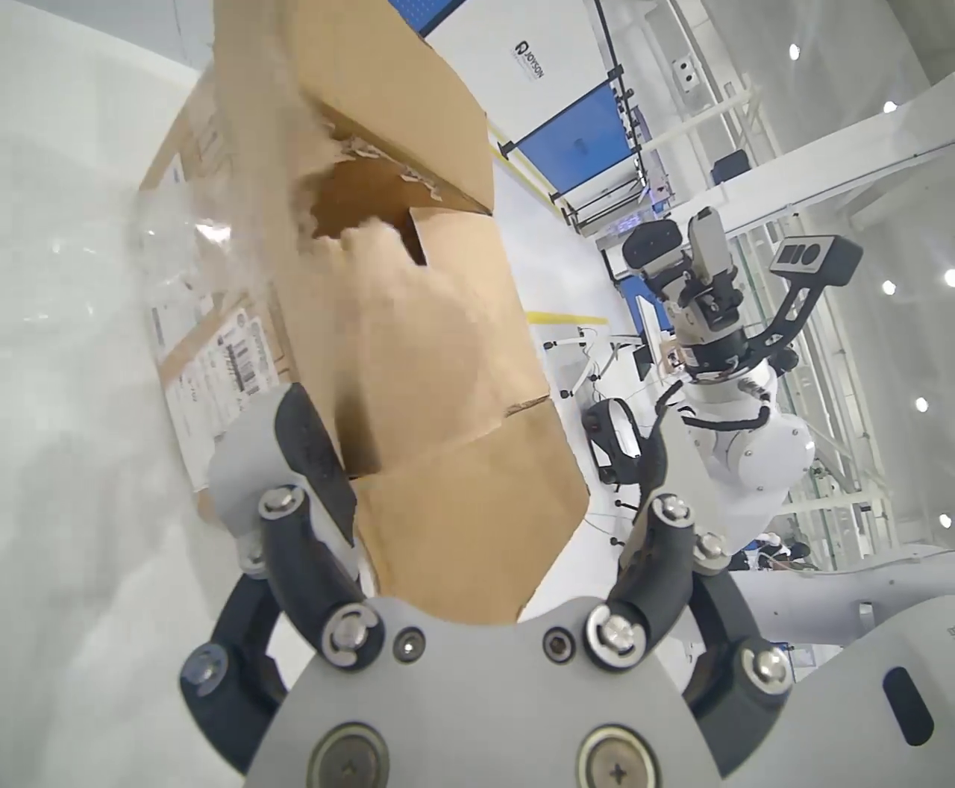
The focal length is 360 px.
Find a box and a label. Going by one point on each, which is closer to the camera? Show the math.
Box: pixel (468, 507), depth ≈ 22.7 cm
Label: pixel (233, 368), depth ≈ 18.8 cm
Compare the depths: 18.8 < 22.7
Closer to the camera: label
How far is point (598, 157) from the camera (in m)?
3.803
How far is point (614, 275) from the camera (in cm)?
652.7
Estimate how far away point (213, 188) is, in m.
0.179
